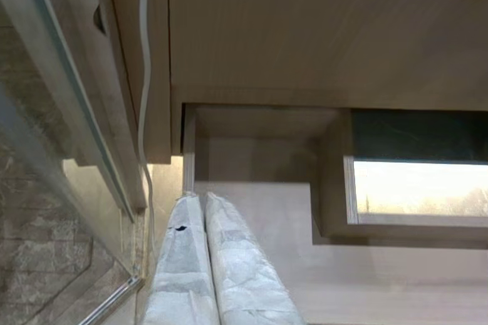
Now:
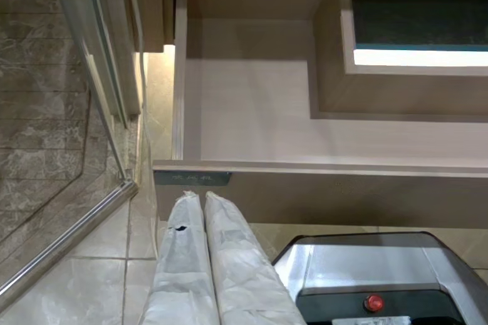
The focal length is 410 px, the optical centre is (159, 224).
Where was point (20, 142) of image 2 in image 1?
[30, 233]
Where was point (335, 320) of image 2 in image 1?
out of view
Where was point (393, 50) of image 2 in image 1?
[395, 170]
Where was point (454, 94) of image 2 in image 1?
[451, 231]
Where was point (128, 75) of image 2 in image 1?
[137, 186]
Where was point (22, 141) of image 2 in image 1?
[32, 232]
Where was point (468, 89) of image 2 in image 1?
[464, 229]
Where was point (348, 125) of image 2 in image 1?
[349, 250]
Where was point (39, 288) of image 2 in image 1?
out of view
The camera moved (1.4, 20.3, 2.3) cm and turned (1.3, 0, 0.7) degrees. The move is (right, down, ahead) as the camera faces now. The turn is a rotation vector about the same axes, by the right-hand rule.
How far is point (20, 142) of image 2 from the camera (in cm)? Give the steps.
Match in image 1: (30, 233)
Lens distortion: small
Corrected for the turn = (30, 233) rotated by (-1.3, 0, -0.7) degrees = (30, 244)
Shift in y = 244 − 142 = 102 px
Pixels from centre = 244 − 224 = 20 px
Depth = (focal length × move down − pixels from centre × move ahead) / shift = (410 × 20.3 − 20 × 2.3) / 102 = (8323 − 46) / 102 = 8277 / 102 = 81.1 cm
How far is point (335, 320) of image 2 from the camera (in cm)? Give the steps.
Match in image 1: out of view, so can't triangulate
Depth ≈ 54.5 cm
